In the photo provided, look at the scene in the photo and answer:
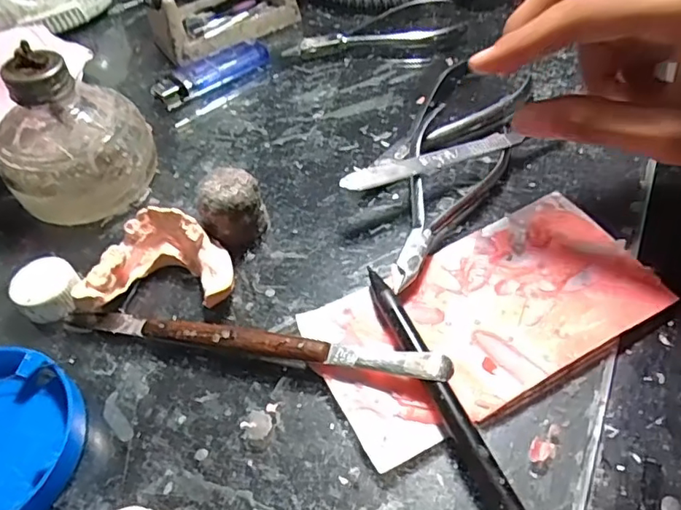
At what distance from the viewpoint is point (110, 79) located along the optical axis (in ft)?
1.65

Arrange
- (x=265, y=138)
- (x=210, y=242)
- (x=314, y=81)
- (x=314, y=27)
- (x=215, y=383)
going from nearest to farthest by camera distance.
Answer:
(x=215, y=383)
(x=210, y=242)
(x=265, y=138)
(x=314, y=81)
(x=314, y=27)

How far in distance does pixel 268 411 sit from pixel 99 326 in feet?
0.30

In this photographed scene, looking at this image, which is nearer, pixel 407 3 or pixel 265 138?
pixel 265 138

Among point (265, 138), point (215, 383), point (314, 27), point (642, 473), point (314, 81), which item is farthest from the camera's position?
point (314, 27)

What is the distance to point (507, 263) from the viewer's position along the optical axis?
0.25m

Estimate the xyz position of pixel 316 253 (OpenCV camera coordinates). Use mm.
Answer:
(-12, -1, 275)

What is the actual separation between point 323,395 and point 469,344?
2.46 inches

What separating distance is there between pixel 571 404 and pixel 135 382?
0.17m

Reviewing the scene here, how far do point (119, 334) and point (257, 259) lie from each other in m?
0.07

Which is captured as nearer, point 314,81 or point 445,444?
point 445,444

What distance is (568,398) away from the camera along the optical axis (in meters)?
0.21

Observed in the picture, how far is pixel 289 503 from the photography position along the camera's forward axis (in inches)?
8.00

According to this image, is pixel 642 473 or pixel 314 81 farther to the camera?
pixel 314 81

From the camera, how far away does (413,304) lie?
245 millimetres

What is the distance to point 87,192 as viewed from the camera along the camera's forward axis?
291 mm

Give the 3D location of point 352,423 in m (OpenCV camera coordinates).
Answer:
(0.005, 0.064, 0.213)

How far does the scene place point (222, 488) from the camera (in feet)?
0.68

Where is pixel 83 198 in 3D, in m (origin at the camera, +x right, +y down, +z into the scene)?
(-0.133, -0.029, 0.292)

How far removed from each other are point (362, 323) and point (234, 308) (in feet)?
0.20

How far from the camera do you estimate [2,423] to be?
0.747 feet

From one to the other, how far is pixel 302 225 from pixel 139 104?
166mm

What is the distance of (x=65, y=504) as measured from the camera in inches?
8.15
